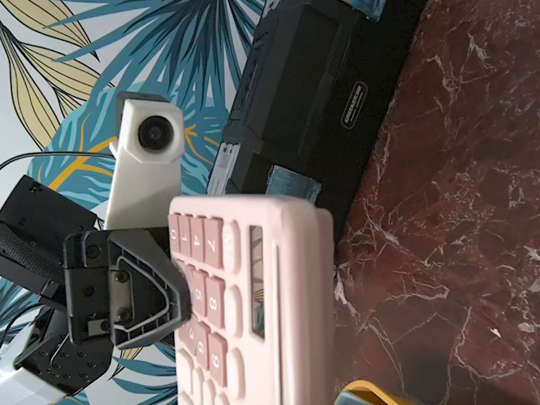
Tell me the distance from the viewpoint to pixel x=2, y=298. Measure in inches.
27.3 inches.
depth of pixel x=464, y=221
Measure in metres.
0.403 metres.
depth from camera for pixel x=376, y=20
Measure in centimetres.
55.7 centimetres.
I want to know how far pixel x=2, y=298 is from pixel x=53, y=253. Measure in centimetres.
51.7 centimetres.
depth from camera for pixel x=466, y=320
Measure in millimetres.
362 millimetres.
